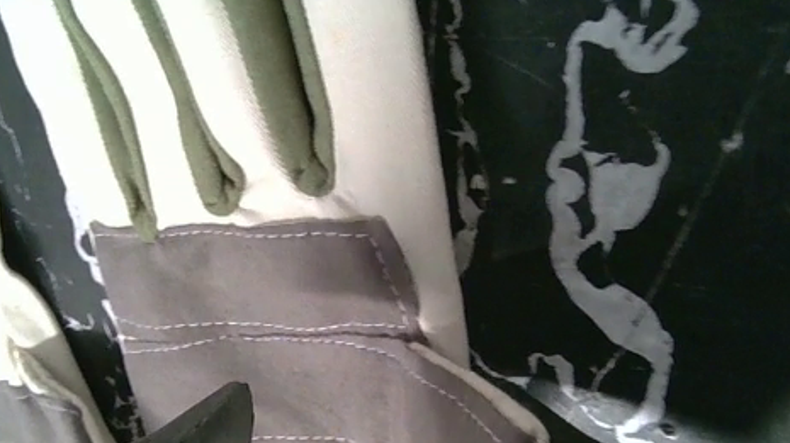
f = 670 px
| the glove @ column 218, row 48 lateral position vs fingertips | Left: 0.034 m |
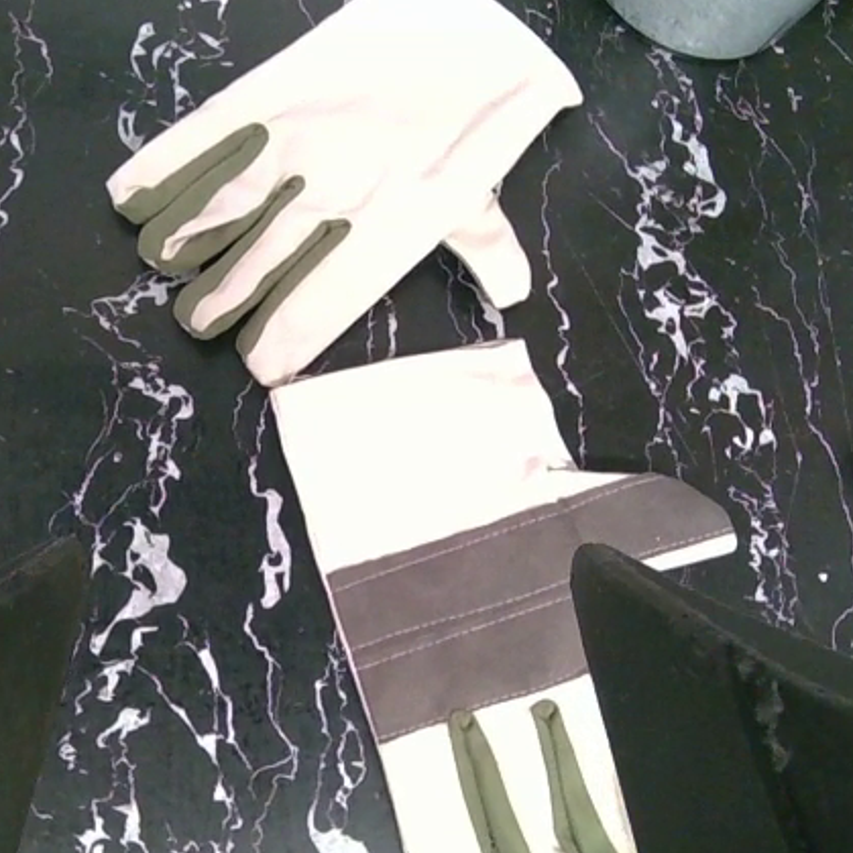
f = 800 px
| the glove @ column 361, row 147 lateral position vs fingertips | Right: 0.013 m |
